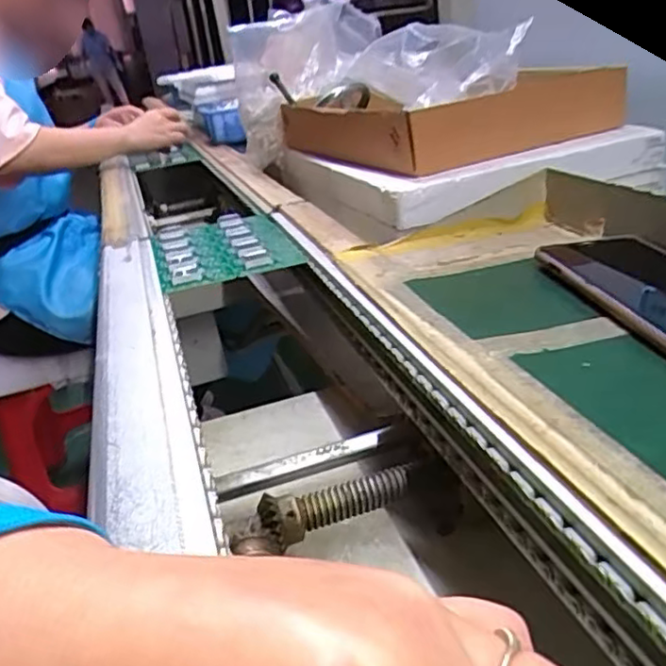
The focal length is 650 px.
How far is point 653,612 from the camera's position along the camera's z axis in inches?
8.06

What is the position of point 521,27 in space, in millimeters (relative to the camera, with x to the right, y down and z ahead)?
(195, -317, 673)

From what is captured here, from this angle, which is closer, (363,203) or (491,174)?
(491,174)

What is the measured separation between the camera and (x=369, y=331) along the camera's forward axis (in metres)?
0.43

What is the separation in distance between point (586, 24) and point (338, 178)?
0.35 metres

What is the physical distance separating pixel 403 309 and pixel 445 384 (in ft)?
0.28

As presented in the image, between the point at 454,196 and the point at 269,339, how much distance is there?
25.81 inches

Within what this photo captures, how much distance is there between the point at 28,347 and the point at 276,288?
0.72m

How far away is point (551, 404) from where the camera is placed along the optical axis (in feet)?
0.94

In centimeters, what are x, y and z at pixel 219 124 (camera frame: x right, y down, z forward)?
(-23.9, -43.9, 136.4)

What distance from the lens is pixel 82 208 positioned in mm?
1443

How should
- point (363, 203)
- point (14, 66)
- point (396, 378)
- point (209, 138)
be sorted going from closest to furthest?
point (396, 378)
point (363, 203)
point (14, 66)
point (209, 138)

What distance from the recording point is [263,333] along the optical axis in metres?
1.15

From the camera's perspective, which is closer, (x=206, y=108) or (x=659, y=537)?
(x=659, y=537)

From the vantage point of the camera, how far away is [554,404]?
11.31 inches

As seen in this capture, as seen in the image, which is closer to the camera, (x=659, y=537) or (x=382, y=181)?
(x=659, y=537)

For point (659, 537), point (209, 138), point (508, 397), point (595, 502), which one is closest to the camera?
point (659, 537)

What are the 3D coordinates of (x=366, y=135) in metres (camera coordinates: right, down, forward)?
(0.034, -0.201, 0.660)

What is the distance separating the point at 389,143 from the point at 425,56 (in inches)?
5.61

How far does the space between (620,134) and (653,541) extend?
0.50 metres

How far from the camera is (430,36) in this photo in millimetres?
694

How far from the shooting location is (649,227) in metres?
0.46

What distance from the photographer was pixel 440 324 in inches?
15.01
